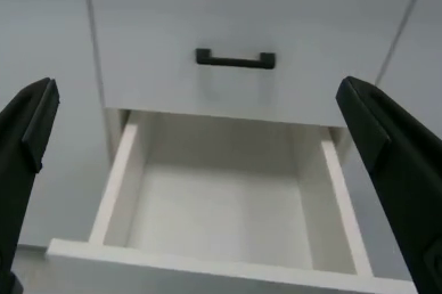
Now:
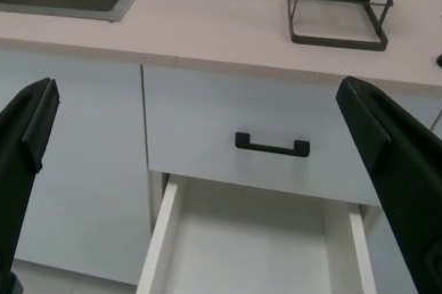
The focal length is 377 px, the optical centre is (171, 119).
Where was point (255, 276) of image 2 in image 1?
[228, 221]
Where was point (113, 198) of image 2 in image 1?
[68, 147]
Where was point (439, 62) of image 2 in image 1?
out of view
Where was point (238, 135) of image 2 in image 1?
[199, 51]
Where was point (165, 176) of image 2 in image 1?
[124, 113]
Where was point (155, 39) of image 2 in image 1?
out of view
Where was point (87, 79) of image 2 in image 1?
out of view
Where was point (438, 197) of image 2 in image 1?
on the gripper
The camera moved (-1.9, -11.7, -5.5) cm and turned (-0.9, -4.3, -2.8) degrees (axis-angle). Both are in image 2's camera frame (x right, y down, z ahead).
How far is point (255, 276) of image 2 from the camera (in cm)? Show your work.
Match in image 1: (228, 221)
Lens distortion: small
With the camera's turn undone = (228, 221) rotated by (0.9, 4.3, 2.8) degrees = (252, 219)
Parallax in y = 219 − 276 = -57 px
Pixels from centre = 219 − 119 = 100 px
Depth = (focal length × move down − pixels from centre × move ahead) / parallax = (377 × (-11.7) − 100 × (-5.5)) / (-57) = (-4410.9 − (-550)) / (-57) = -3860.9 / (-57) = 67.7 cm
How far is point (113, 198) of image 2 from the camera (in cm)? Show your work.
Match in image 1: (68, 147)
Lens distortion: small
With the camera's turn undone = (68, 147) rotated by (0.9, 4.3, 2.8) degrees = (97, 136)
Parallax in y = 136 − 198 = -62 px
Pixels from centre = 136 − 119 = 17 px
Depth = (focal length × move down − pixels from centre × move ahead) / parallax = (377 × (-11.7) − 17 × (-5.5)) / (-62) = (-4410.9 − (-93.5)) / (-62) = -4317.4 / (-62) = 69.6 cm
